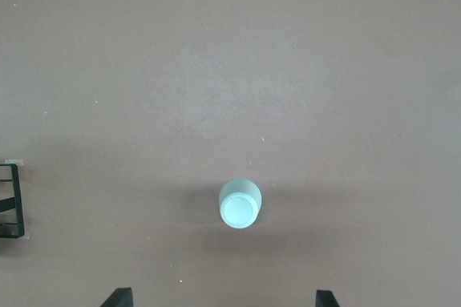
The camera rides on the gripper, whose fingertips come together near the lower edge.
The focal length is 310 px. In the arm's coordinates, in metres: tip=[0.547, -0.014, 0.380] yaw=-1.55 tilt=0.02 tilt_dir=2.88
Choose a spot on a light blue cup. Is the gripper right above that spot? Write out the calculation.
Light blue cup: at (240, 195)
Spot straight below the gripper: (239, 199)
Offset right in the picture ~ 0.000 m
Offset up in the picture ~ 0.006 m
Picture right, in the arm's axes = (cos(yaw), sin(yaw)) = (cos(-1.55), sin(-1.55)) = (0.021, -1.000)
Picture up, in the arm's axes = (-sin(yaw), cos(yaw)) = (1.000, 0.021)
Move = offset right * picture right + offset up * picture up = 0.000 * (0.021, -1.000) + 0.006 * (1.000, 0.021) = (0.006, 0.000) m
New position = tip + move = (0.547, -0.014) + (0.006, 0.000) = (0.553, -0.014) m
Length of the move = sqrt(0.006**2 + 0.000**2) = 0.006 m
Lined up (within 0.02 m)? 0.006 < 0.02, so yes
